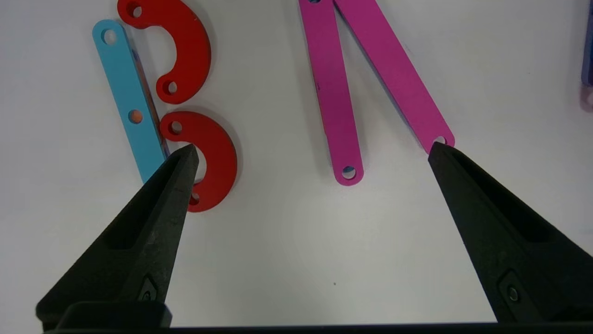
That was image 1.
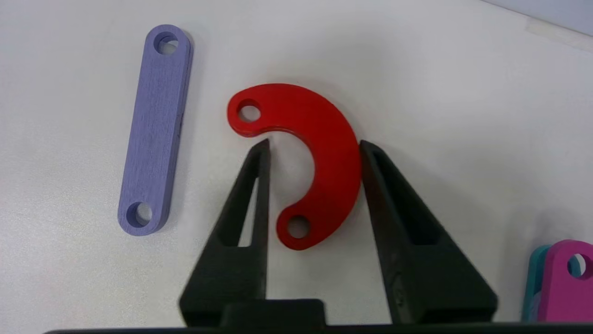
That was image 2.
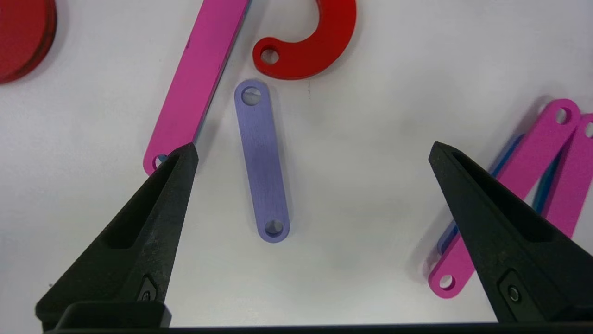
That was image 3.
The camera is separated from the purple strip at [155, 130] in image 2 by twelve centimetres.
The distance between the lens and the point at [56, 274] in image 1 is twenty-four centimetres.
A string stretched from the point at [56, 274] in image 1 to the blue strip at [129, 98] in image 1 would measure sixteen centimetres.
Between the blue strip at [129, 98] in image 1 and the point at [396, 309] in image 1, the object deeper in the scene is the point at [396, 309] in image 1.
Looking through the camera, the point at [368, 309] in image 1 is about twenty-four centimetres away.
